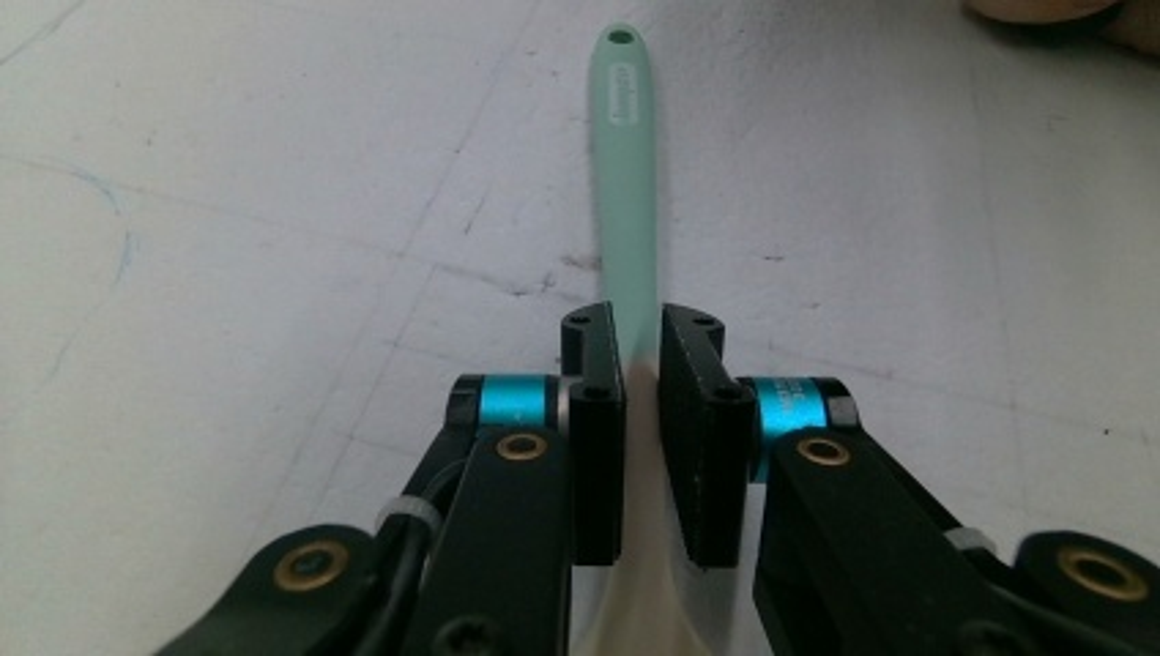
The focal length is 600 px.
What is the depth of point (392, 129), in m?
0.148
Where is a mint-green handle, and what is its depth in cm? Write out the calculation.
Pixel: (622, 75)
Endpoints: (597, 194), (655, 192)
Span in the image = sqrt((655 - 597)^2 + (194 - 192)^2) = 58 px
Physical span ≈ 1.3 cm
Distance from the camera = focal length * physical span / span in the image = 600 * 1.3 / 58 = 13.4 cm
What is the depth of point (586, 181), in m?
0.140
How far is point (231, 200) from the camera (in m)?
0.135
